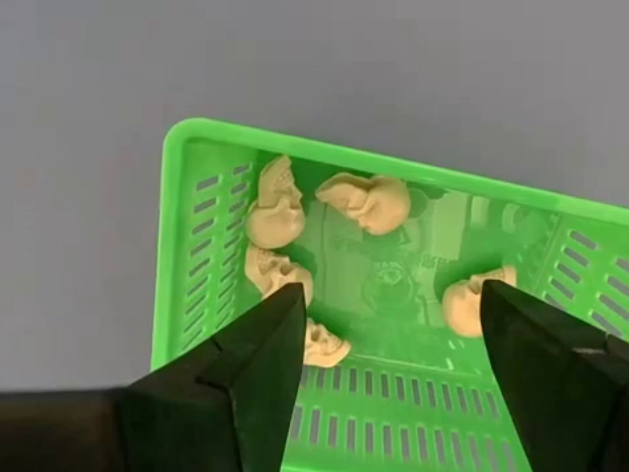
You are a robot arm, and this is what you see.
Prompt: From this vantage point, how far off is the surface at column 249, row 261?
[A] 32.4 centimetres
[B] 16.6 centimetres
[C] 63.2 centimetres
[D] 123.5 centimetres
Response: B

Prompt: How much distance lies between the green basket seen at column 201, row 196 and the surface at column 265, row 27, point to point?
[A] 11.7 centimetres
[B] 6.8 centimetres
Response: B

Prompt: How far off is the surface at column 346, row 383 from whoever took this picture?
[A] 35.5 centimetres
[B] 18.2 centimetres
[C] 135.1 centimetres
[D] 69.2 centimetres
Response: B

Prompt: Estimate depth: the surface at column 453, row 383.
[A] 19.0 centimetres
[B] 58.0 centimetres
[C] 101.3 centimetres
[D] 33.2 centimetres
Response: A

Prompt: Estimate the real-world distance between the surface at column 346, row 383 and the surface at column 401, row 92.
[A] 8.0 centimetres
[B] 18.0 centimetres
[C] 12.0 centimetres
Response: C

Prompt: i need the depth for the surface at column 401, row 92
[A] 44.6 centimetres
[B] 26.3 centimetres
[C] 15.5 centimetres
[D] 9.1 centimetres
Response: C

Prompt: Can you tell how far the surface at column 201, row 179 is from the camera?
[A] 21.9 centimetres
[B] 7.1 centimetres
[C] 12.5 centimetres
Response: C

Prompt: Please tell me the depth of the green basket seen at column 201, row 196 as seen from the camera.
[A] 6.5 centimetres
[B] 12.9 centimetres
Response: B

